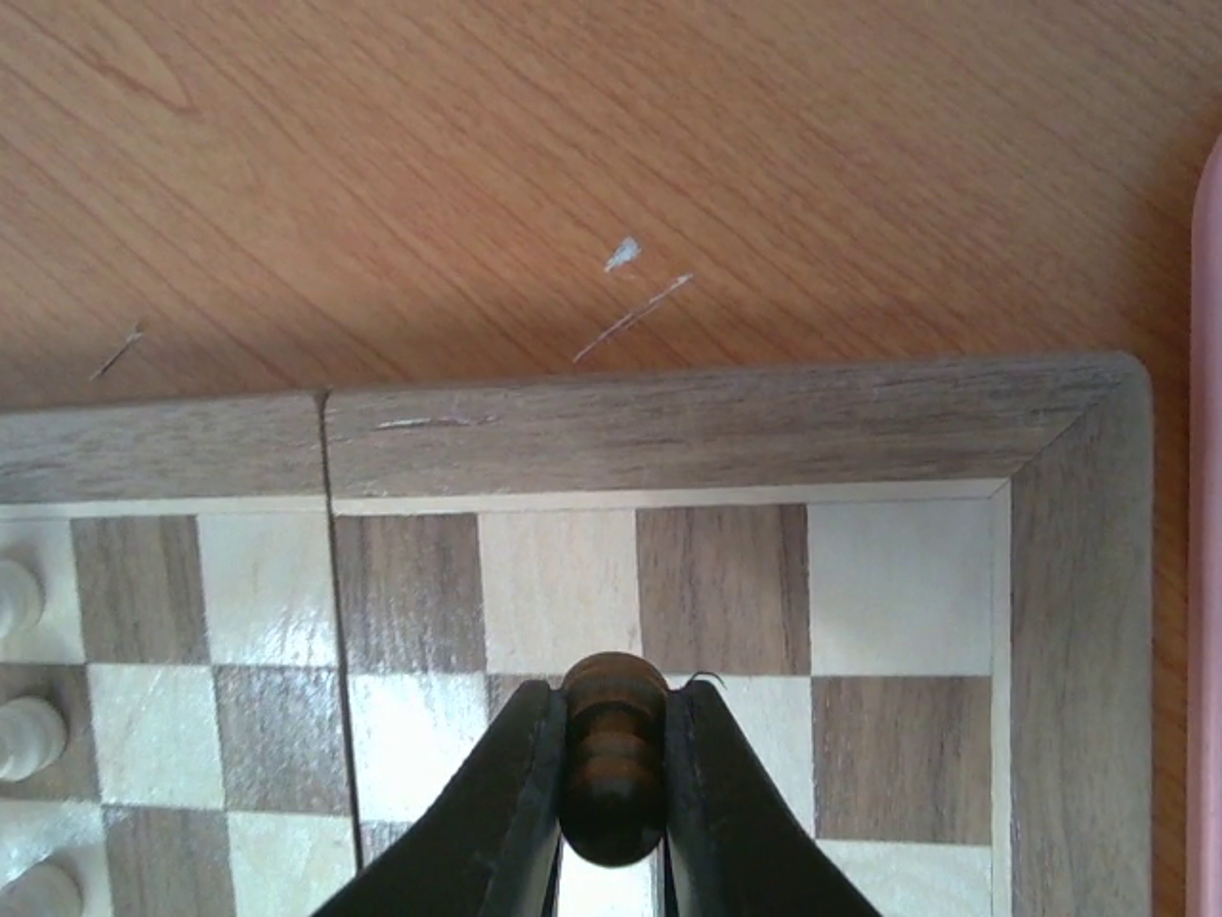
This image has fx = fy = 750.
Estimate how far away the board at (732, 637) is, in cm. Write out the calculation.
True size ≈ 21.5 cm
Endpoints: (27, 637), (1148, 637)
Apparent size = 1148 - 27 = 1121 px
Depth = focal length · true size / apparent size = 750 · 21.5 / 1121 = 14.4 cm
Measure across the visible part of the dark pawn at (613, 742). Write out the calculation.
True size ≈ 2.6 cm
Endpoints: (612, 866), (615, 654)
Apparent size = √((615 - 612)² + (866 - 654)²) = 212 px
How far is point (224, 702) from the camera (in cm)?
15.0
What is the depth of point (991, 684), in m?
0.126
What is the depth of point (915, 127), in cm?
14.3
